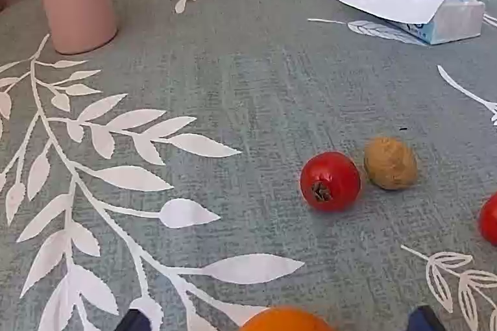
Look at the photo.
Does the right half of the photo contain less or more of the tissue box at (457, 19) than the left half? -> more
If a printed copy of the photo were rotated by 180 degrees once, where would the large tomato at (331, 180) be, left or right? -> left
